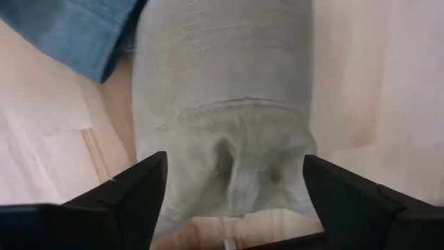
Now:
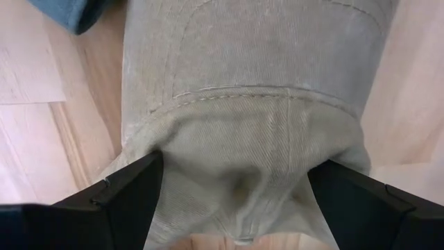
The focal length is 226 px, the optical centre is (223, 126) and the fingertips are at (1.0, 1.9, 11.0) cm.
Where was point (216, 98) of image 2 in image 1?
[201, 112]
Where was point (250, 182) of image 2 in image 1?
[230, 168]
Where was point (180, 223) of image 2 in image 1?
[183, 204]
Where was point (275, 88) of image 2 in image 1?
[237, 101]
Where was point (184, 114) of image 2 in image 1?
[180, 126]
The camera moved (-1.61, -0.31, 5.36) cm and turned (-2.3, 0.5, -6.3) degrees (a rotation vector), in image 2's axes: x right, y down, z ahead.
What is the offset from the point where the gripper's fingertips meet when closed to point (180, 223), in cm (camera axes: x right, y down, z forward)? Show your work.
In image 1: (183, 204)
Lens distortion: small
Corrected for the turn = (183, 204) rotated by (2.3, -0.5, 6.3) degrees = (174, 189)
Disparity in y = 189 - 223 = -34 px
Pixels from centre = 189 - 126 = 63 px
Depth = (focal length * move down - pixels from centre * move ahead) / disparity = (226 * (-0.31) - 63 * 5.36) / (-34) = (-70.06 - 337.68) / (-34) = -407.74 / (-34) = 12.0 cm
Right of the camera = (x - centre x) * depth / focal length = (180 - 223) * 12.0 / 226 = -2.3 cm
Down from the camera = (y - centre y) * depth / focal length = (223 - 126) * 12.0 / 226 = 5.2 cm
From the fingertips = (right, down, depth) - fingertips = (-2.3, 5.2, 12.0) - (1.0, 1.9, 11.0) = (-3.3, 3.3, 1.0) cm
Between the fingers? no
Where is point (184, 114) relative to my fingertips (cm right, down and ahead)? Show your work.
In image 1: (180, 126)
Lens distortion: small, but there's too little parallax to triangulate reliably
Estimated depth: about 9.9 cm
Right of the camera = (x - centre x) * depth / focal length = (184 - 223) * 9.9 / 226 = -1.7 cm
Down from the camera = (y - centre y) * depth / focal length = (114 - 126) * 9.9 / 226 = -0.5 cm
From the fingertips = (right, down, depth) - fingertips = (-1.7, -0.5, 9.9) - (1.0, 1.9, 11.0) = (-2.7, -2.4, -1.1) cm
Between the fingers? no
